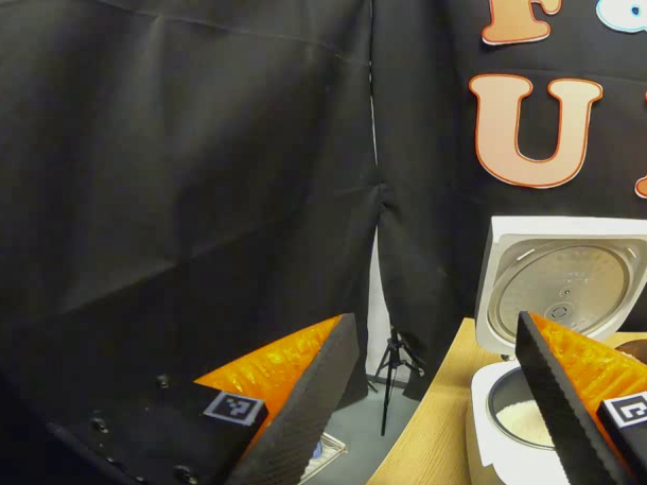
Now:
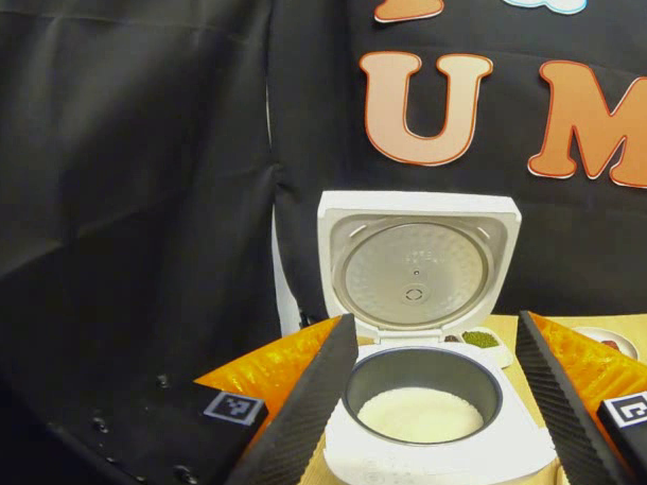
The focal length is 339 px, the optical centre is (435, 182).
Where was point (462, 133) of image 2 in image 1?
[574, 156]
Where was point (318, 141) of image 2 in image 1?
[423, 162]
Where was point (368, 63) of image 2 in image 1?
[478, 85]
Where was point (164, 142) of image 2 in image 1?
[278, 160]
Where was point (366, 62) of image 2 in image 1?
[476, 84]
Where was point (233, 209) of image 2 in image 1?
[340, 228]
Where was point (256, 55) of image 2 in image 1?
[361, 74]
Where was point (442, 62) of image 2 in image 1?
[554, 86]
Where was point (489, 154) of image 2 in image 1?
[598, 177]
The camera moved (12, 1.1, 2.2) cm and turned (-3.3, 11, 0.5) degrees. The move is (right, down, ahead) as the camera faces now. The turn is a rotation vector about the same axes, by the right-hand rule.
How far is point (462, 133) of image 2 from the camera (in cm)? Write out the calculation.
In image 1: (574, 156)
Lens distortion: too large to triangulate
Estimated depth ~ 79.7 cm
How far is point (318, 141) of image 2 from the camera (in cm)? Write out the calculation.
In image 1: (423, 162)
Lens distortion: too large to triangulate
Estimated depth ~ 89.9 cm
